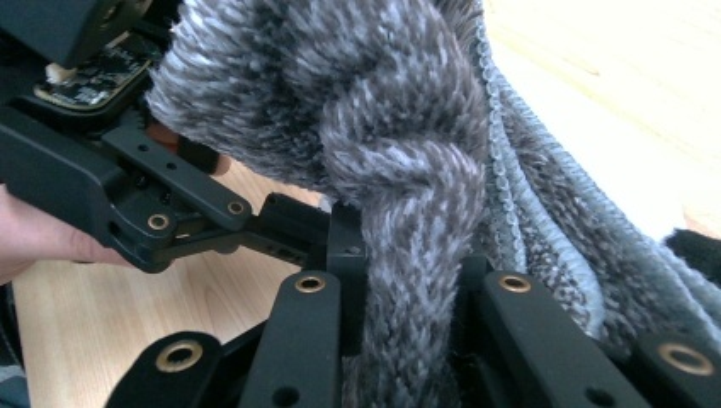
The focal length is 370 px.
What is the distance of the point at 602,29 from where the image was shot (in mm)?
250

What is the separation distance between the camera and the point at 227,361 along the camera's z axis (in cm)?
6.2

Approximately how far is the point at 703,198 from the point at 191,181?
0.813 ft

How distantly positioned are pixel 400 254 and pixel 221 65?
53 mm

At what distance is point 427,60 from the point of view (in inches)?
2.73

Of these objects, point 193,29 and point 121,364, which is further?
point 121,364

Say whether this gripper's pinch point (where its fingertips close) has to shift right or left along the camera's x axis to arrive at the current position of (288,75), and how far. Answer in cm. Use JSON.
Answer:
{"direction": "left", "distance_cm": 2.4}

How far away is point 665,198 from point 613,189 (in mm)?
25

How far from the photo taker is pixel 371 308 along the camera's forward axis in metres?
0.08

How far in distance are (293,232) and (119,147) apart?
2.74 inches

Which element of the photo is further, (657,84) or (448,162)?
(657,84)

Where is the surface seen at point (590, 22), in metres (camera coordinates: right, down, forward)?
(0.162, -0.127, 0.255)

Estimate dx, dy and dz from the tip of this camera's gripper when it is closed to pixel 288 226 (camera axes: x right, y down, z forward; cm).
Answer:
(-3.9, 0.1, 4.3)

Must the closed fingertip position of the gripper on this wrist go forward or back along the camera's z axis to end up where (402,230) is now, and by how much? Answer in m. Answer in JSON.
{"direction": "back", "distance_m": 0.038}

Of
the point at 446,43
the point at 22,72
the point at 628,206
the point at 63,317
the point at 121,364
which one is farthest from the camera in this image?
the point at 63,317

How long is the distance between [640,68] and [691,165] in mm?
72

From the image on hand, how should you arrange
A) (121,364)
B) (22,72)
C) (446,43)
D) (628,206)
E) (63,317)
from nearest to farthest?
1. (446,43)
2. (22,72)
3. (628,206)
4. (121,364)
5. (63,317)

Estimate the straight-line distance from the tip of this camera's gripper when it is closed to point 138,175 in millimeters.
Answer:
91

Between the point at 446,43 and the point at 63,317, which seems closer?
the point at 446,43

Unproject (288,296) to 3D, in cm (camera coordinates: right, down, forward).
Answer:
(-1.3, 1.7, 6.9)

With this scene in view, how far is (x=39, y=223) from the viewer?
0.453 ft

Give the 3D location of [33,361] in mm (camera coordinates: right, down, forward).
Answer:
(-209, 101, 236)

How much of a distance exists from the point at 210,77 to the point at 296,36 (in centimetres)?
2.0

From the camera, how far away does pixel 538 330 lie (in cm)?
6.0

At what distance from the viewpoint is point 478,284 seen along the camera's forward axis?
0.08 m

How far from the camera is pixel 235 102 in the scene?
0.08 metres

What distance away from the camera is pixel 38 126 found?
118 millimetres
